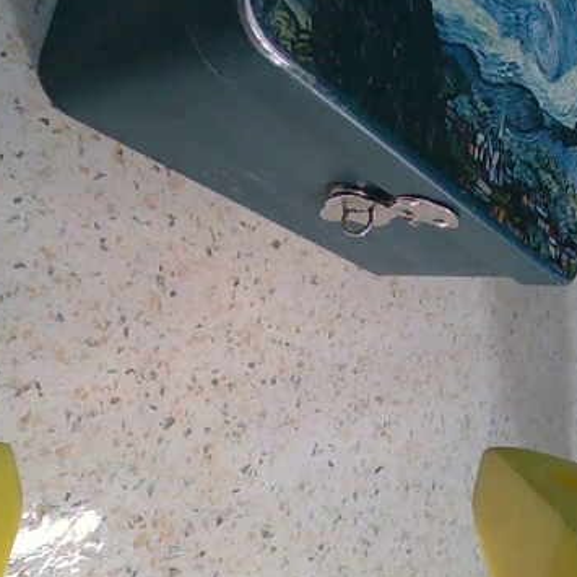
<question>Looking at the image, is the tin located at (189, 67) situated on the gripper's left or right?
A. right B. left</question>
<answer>B</answer>
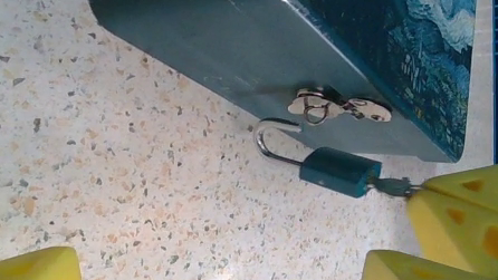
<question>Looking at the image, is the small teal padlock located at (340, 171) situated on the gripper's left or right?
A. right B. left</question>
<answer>A</answer>
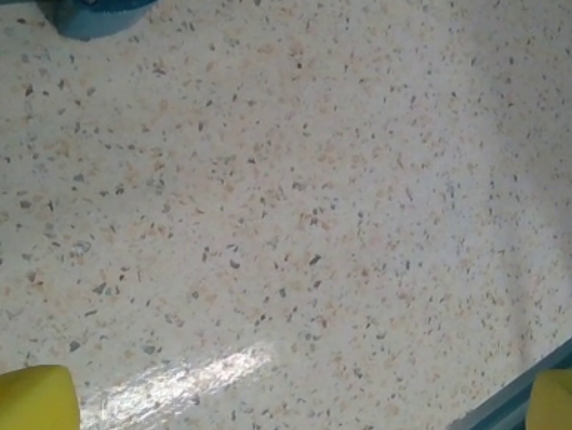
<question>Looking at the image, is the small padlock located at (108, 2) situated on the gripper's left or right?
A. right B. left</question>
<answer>B</answer>
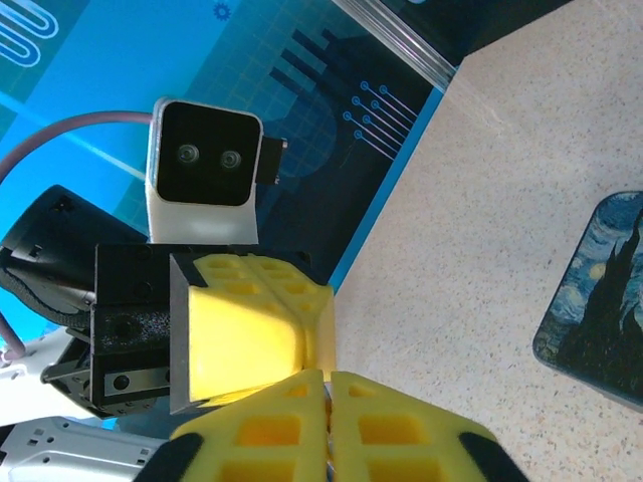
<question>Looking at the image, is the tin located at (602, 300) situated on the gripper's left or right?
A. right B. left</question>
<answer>A</answer>
